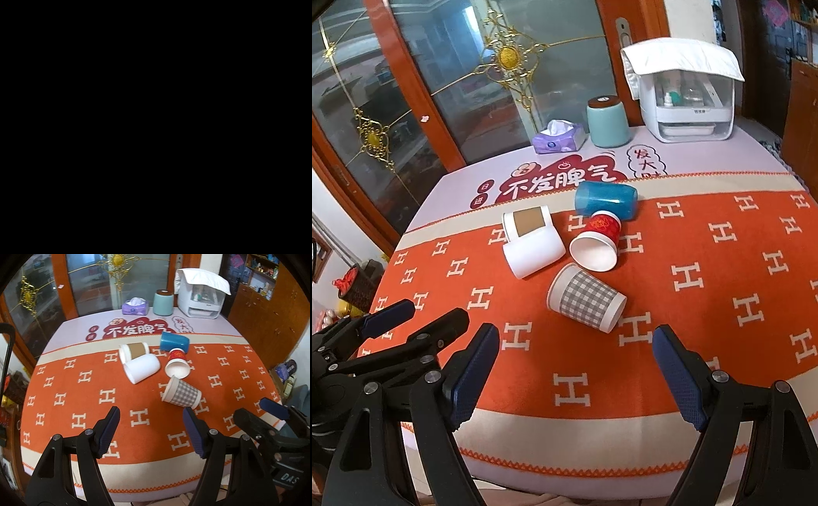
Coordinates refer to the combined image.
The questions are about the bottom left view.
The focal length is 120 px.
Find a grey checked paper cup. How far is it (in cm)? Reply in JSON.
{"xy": [182, 394], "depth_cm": 27.5}
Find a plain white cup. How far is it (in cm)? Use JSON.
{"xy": [142, 369], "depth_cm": 32.6}
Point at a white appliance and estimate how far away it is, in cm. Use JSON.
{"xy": [201, 300], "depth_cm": 52.6}
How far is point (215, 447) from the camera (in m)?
0.061
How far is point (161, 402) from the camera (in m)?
0.323
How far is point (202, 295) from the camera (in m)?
0.516
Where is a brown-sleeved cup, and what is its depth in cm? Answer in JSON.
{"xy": [133, 350], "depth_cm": 35.1}
